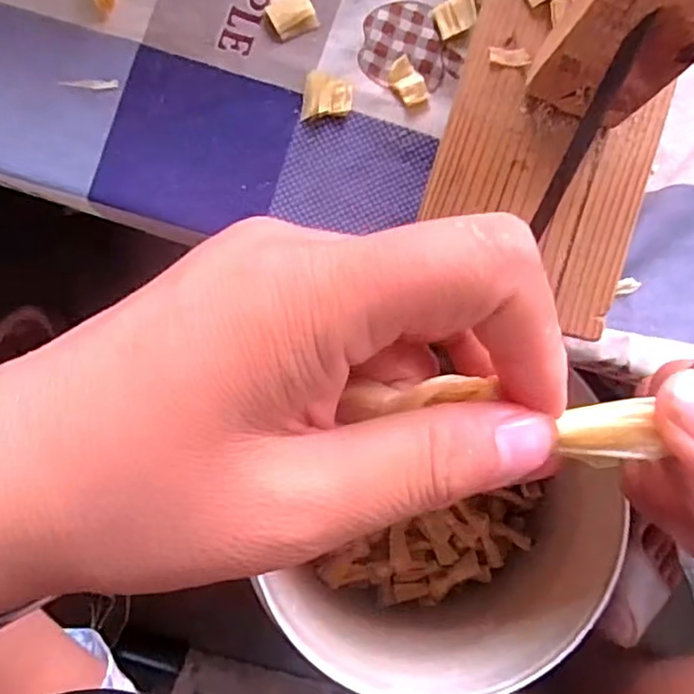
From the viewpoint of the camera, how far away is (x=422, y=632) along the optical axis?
19.52 inches

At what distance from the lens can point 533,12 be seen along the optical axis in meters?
0.260

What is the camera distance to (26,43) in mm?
280

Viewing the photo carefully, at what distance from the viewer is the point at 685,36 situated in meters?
0.198

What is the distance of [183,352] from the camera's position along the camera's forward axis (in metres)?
0.111

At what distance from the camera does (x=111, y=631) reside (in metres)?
0.638

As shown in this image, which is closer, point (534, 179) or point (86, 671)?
point (534, 179)

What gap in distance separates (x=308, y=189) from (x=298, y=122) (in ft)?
0.102

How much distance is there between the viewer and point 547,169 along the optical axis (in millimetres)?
260

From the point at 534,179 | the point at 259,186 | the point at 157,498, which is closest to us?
the point at 157,498

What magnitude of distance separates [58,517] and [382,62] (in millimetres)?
255

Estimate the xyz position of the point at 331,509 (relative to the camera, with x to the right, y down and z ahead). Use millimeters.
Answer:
(-3, 31, 118)

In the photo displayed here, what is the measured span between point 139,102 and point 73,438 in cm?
21.8

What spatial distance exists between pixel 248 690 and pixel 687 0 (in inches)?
25.99

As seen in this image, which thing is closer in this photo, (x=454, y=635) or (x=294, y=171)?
(x=294, y=171)

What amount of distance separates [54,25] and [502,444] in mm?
276

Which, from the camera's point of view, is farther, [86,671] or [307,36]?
[86,671]

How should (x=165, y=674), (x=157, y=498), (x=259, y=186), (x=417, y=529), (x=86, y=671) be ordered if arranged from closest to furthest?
(x=157, y=498), (x=259, y=186), (x=86, y=671), (x=417, y=529), (x=165, y=674)

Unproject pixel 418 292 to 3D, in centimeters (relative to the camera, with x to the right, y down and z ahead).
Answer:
(1.3, -1.0, 11.2)

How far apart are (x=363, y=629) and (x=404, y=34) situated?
1.385 ft

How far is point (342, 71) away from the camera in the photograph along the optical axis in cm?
29.2

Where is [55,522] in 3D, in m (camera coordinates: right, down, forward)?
(-0.052, 0.031, 0.112)

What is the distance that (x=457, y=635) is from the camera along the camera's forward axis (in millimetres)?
485
